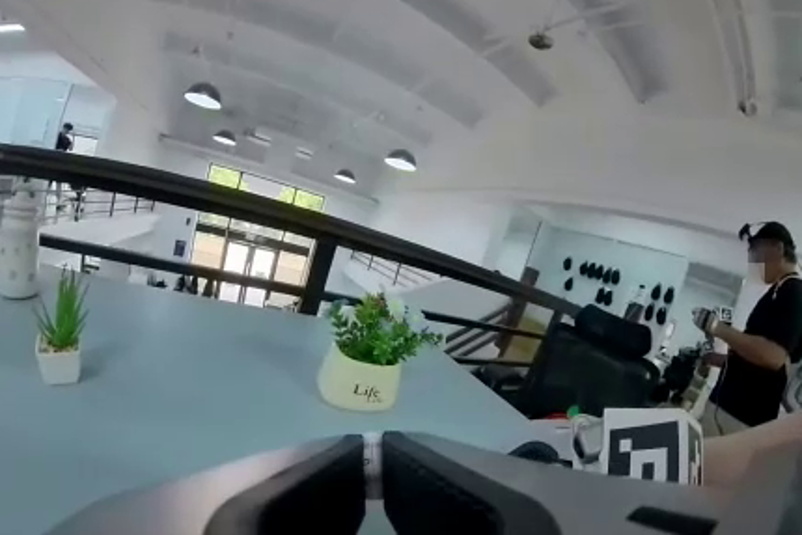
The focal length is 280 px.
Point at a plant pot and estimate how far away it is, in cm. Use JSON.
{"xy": [351, 384], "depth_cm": 38.5}
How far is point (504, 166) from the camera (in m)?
3.88
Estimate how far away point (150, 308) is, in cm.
46.3
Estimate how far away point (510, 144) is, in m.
3.78
